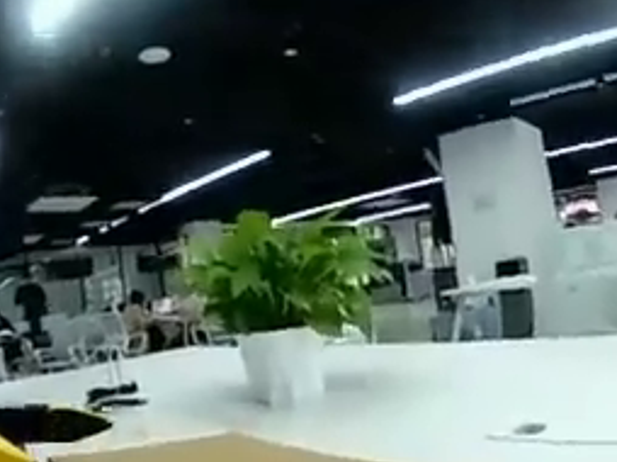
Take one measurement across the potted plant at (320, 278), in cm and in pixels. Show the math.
Real size ≈ 28.0 cm
Endpoints: (232, 332), (372, 248)
Apparent size = √((372 − 232)² + (332 − 248)²) = 163 px
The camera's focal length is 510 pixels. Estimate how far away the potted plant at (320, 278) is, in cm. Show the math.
Depth = focal length × real size / apparent size = 510 × 28.0 / 163 = 87.6 cm
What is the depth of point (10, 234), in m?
4.927
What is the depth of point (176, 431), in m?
0.757
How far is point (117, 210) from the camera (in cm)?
540.2
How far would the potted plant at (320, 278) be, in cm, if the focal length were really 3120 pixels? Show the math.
Depth = focal length × real size / apparent size = 3120 × 28.0 / 163 = 536.0 cm
